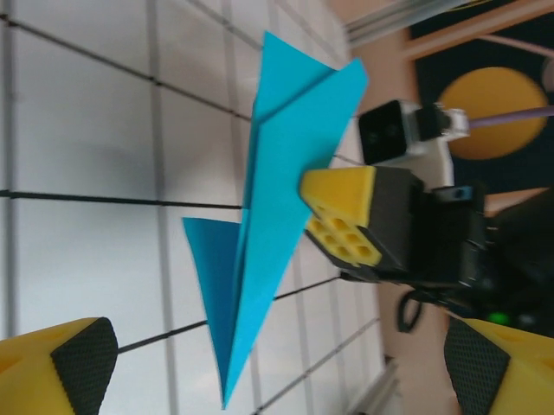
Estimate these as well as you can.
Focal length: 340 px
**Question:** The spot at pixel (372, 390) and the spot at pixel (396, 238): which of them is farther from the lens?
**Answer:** spot at pixel (372, 390)

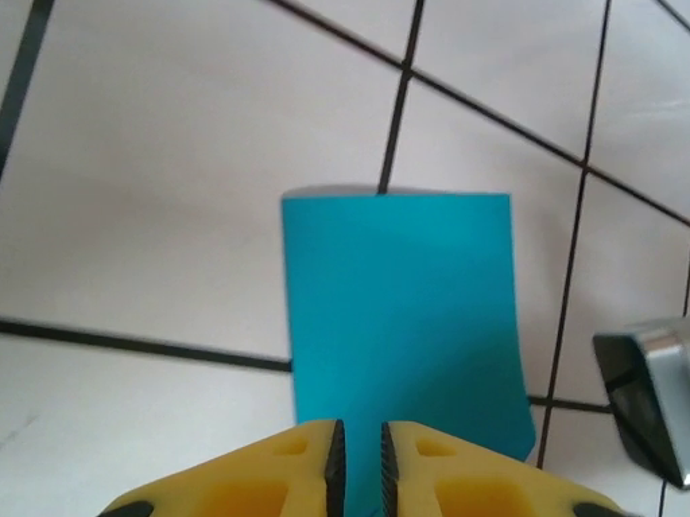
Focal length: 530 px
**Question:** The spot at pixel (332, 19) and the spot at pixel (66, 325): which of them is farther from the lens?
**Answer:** spot at pixel (332, 19)

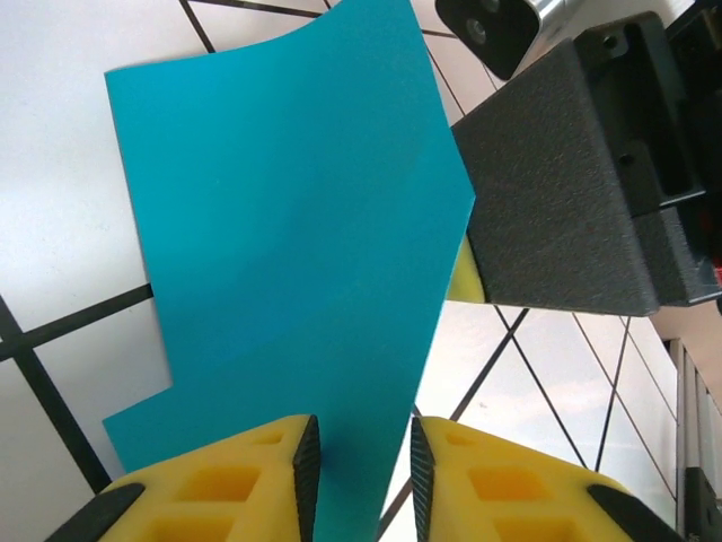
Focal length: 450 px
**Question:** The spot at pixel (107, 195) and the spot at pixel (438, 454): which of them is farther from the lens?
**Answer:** spot at pixel (107, 195)

